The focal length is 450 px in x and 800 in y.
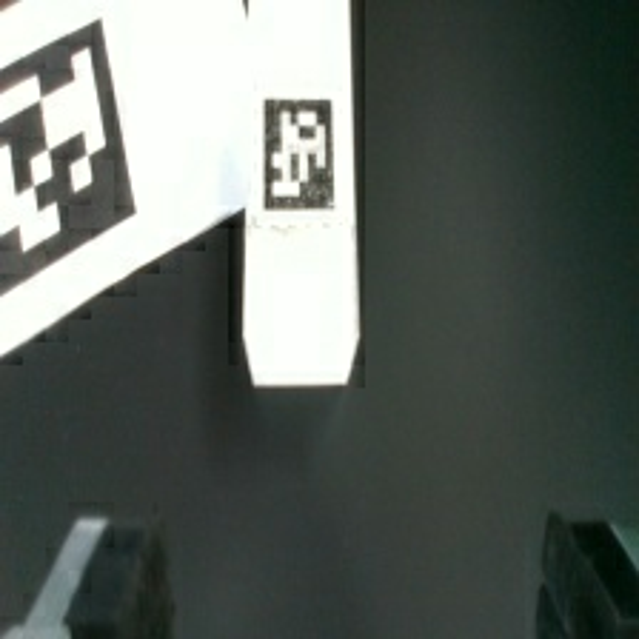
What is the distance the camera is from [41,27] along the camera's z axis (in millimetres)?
161

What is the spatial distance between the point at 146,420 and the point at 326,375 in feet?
0.184

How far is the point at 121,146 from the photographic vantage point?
0.155 metres

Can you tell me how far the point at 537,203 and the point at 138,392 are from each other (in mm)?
140

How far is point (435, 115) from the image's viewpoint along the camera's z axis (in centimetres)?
16.5

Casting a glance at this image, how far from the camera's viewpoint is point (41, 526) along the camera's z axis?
0.132m

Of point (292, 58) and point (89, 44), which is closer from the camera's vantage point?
point (292, 58)

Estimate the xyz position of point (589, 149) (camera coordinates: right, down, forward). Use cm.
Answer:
(9.7, -3.4, 16.6)

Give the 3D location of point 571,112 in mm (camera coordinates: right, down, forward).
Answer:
(92, -42, 169)

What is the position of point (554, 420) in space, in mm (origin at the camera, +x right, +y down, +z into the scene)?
(75, 19, 147)

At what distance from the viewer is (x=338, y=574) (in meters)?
0.134

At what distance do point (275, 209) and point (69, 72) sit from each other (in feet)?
0.296

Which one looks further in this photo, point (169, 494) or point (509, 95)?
point (509, 95)

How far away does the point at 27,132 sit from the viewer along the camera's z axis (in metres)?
0.154

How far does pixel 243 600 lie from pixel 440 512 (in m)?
0.061

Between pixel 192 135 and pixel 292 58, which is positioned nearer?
pixel 292 58

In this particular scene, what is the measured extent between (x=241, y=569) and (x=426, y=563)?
2.19 inches

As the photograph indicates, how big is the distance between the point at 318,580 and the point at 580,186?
0.121m

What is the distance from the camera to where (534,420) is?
0.481ft

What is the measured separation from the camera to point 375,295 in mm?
151

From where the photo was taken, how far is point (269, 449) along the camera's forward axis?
5.52 inches
